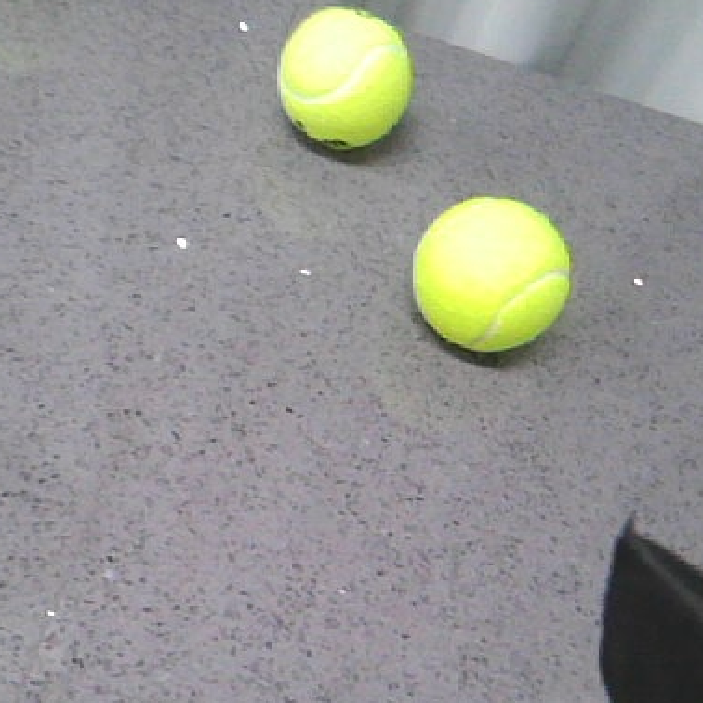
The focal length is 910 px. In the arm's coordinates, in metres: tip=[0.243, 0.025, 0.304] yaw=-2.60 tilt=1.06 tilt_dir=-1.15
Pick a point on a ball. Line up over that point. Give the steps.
Ball: pixel (344, 75)
Where the gripper would land: below the picture
Gap right in the picture: about 0.062 m
Gap up in the picture: about 0.337 m
Picture right, in the arm's axes = (cos(yaw), sin(yaw)) = (cos(-2.60), sin(-2.60)) = (-0.857, -0.516)
Picture up, in the arm's axes = (-sin(yaw), cos(yaw)) = (0.516, -0.857)
Move = gap right * picture right + gap up * picture up = 0.062 * (-0.857, -0.516) + 0.337 * (0.516, -0.857) = (0.121, -0.321) m
Goal = tip + move = (0.243, 0.025) + (0.121, -0.321) = (0.364, -0.296) m
Length of the move = sqrt(0.121^2 + (-0.321)^2) = 0.343 m
Lined up already (within 0.02 m)? 0.343 >= 0.02, so no
